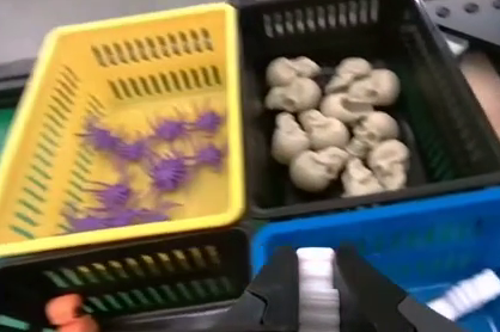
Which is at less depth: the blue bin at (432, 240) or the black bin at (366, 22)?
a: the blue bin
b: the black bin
a
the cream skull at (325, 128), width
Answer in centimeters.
2.0 centimetres
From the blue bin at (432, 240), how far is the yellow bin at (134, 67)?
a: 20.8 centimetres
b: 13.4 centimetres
a
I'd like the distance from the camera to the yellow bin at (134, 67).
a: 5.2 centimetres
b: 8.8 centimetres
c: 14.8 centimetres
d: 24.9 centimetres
d
